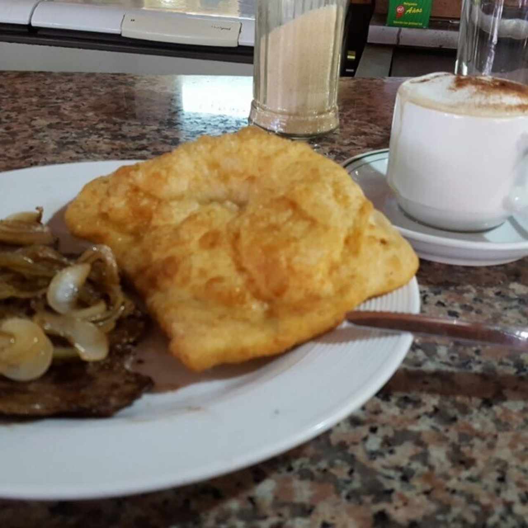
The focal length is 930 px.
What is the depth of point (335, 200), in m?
0.43
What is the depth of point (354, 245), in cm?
42.1
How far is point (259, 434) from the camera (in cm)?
33.9
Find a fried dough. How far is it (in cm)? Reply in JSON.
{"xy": [242, 243], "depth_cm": 41.6}
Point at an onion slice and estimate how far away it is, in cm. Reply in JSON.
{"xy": [76, 334], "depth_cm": 39.9}
